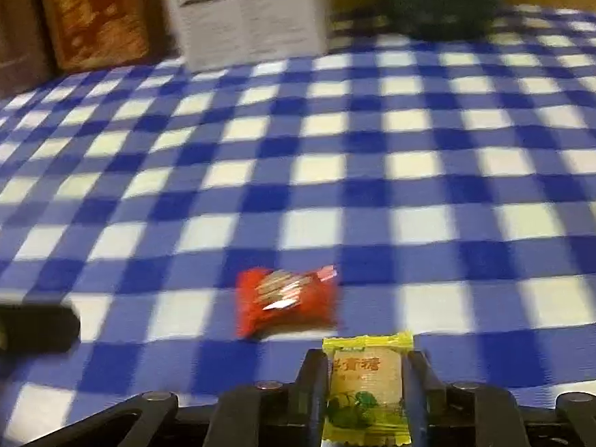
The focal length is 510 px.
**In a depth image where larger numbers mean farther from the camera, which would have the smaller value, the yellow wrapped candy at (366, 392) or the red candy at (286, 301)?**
The yellow wrapped candy

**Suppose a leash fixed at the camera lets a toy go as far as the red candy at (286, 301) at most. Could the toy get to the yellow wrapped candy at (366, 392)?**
Yes

